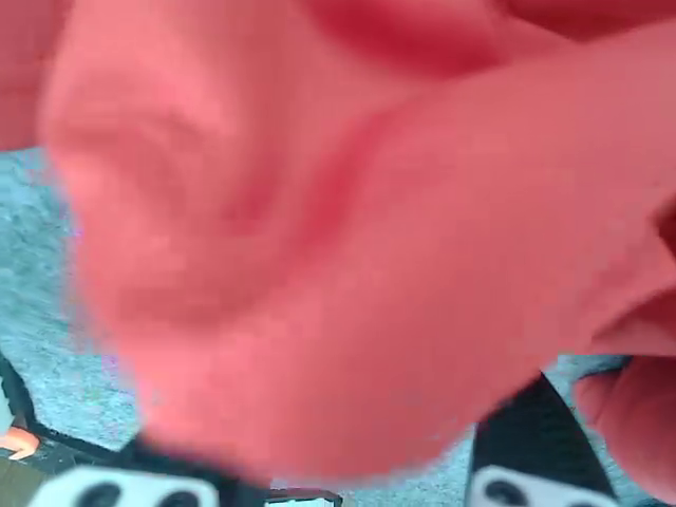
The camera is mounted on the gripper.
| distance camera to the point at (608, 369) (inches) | 7.0 |
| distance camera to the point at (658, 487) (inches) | 5.1 |
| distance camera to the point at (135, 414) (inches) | 8.0 |
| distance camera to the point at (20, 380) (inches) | 7.4 |
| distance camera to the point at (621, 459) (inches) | 5.8 |
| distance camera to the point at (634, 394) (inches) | 5.9 |
